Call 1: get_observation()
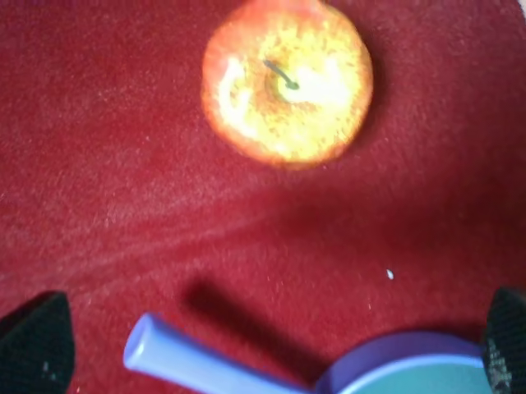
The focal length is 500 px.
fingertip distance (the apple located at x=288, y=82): 0.105 metres
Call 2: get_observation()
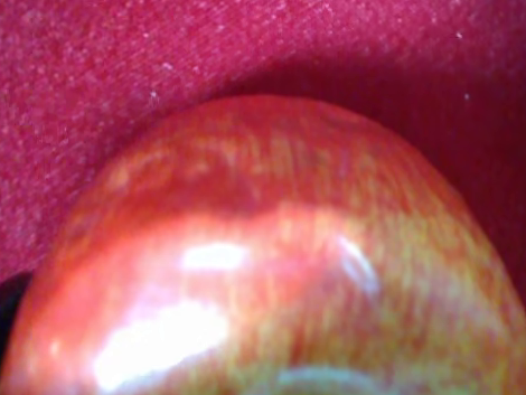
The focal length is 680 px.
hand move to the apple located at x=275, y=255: Left: 0.009 metres, up: 0.036 metres, back: 0.038 metres
